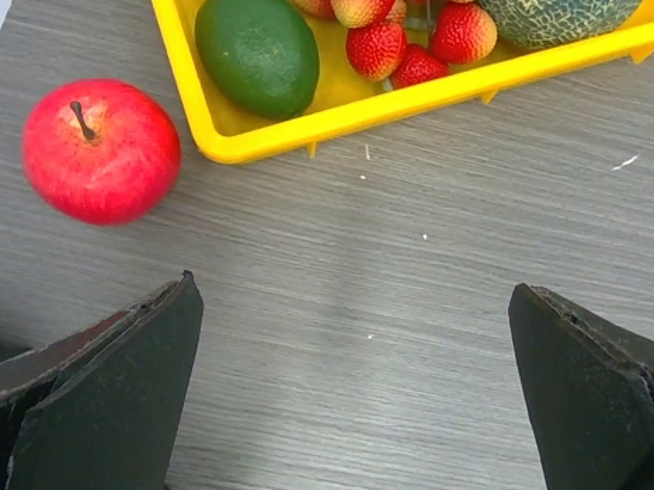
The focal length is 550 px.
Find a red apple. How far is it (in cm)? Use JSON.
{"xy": [100, 150], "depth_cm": 27.1}
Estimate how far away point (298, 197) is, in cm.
35.0
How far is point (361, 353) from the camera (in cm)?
33.6
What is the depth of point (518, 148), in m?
0.379
